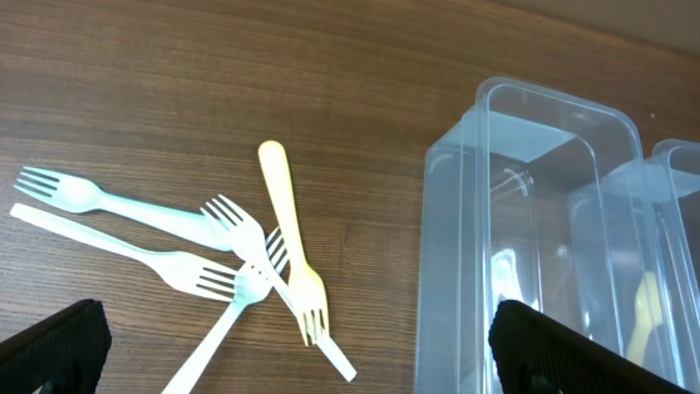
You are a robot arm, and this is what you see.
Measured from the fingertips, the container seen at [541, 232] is 35.2 centimetres away.
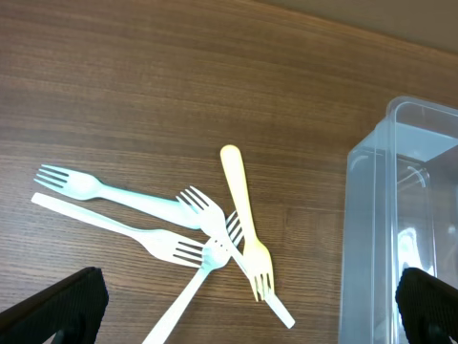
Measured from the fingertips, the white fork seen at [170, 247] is 21.4 centimetres away.
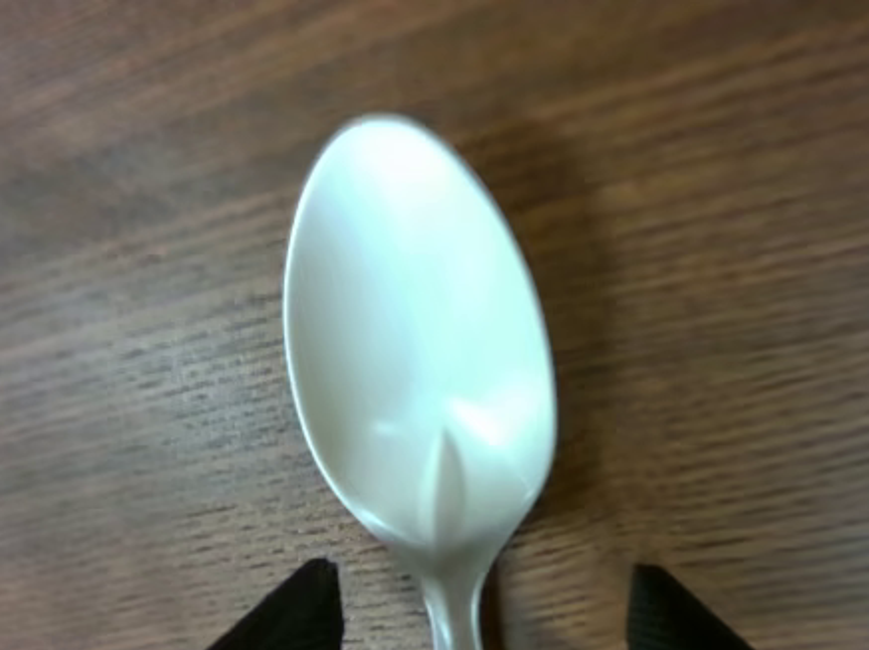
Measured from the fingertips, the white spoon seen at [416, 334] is 3.9 centimetres away.
